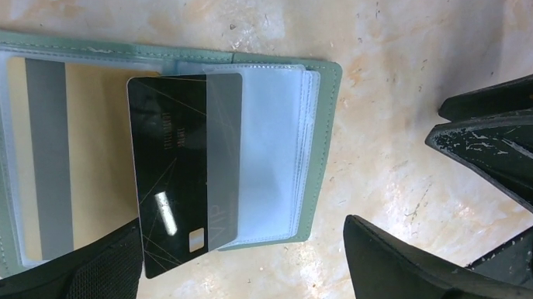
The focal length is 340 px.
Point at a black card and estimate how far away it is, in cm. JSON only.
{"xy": [185, 108], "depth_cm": 13.4}
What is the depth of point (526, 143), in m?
0.163
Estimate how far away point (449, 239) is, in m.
0.273
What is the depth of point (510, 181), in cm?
17.7
